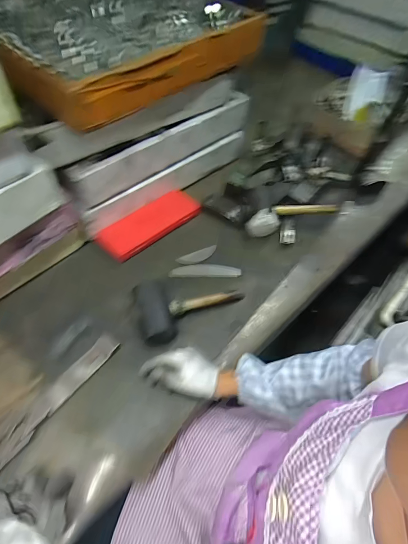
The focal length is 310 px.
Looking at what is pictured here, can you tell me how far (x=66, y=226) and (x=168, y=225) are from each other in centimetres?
24.7

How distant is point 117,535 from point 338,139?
1.174 metres

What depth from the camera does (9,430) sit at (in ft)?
1.651

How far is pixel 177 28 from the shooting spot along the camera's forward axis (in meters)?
0.714

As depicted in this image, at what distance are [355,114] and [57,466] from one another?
1.430 metres

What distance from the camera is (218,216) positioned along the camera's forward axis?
824mm

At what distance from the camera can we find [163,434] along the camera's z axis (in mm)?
542

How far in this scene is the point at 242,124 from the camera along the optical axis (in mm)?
957

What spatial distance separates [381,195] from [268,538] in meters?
0.961

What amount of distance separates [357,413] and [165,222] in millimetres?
633

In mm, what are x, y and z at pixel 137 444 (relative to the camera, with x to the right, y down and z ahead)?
(-112, 291, 530)

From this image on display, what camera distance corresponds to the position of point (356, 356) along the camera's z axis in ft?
1.501

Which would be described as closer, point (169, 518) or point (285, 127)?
point (169, 518)

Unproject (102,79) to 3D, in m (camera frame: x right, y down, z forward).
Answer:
(-0.171, -0.324, 0.529)

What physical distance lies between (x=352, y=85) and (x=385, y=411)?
4.466 feet

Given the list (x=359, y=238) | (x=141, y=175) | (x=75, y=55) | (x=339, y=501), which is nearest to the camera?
(x=339, y=501)

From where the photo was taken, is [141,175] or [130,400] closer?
[130,400]

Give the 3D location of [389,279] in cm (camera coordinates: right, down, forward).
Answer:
(76.6, 2.9, 129.4)

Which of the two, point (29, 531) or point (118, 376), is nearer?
point (29, 531)

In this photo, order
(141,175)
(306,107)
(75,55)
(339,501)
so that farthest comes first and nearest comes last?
(306,107) > (141,175) > (75,55) > (339,501)

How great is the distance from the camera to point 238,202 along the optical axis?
88.6 cm

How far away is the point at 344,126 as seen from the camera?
100.4 cm

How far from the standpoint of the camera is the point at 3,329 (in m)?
0.621
